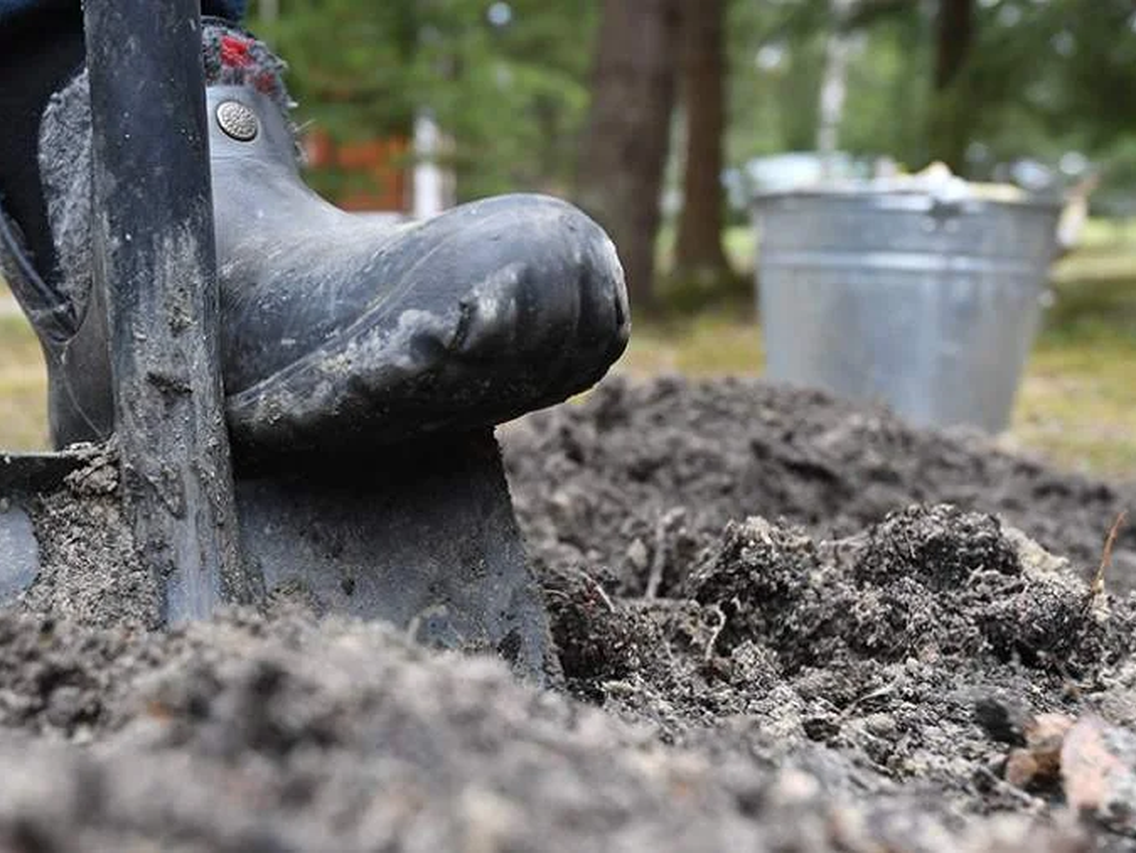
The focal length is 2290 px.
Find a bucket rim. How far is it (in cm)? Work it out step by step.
Pixel: (904, 198)
Opposite edges: (755, 194), (1066, 204)
Size in the image = √((1066 − 755)² + (204 − 194)²) = 311 px
True size ≈ 29.8 cm
Depth = focal length × true size / size in the image = 2290 × 29.8 / 311 = 219.4 cm
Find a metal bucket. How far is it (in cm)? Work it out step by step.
Pixel: (905, 297)
Opposite edges: (757, 277), (1037, 317)
Size in the image = √((1037 − 757)² + (317 − 277)²) = 283 px
True size ≈ 27.8 cm
Depth = focal length × true size / size in the image = 2290 × 27.8 / 283 = 225.0 cm
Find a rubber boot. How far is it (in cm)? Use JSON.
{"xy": [327, 289], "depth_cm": 89.1}
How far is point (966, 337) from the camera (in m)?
2.236
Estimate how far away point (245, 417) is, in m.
0.901
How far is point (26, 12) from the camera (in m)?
1.050
